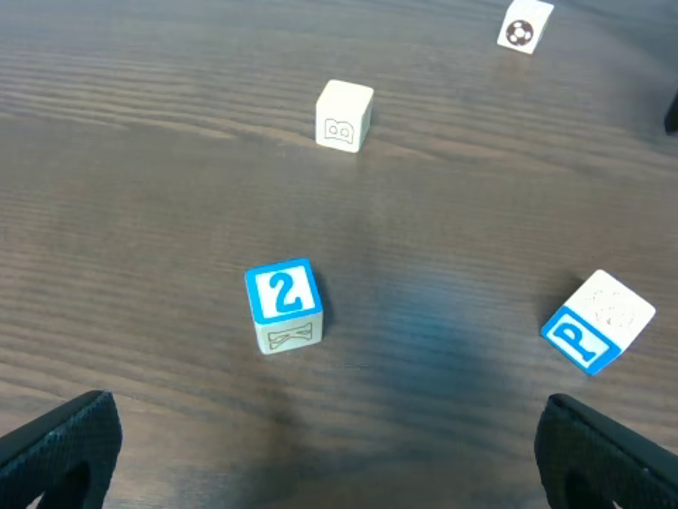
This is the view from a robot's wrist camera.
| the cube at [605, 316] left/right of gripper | Right |
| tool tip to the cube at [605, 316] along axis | 3.8 inches |
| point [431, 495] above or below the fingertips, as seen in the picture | Below |
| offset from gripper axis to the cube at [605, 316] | 4.9 inches to the right, 1.6 inches down |
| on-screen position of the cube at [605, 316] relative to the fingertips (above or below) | Above |
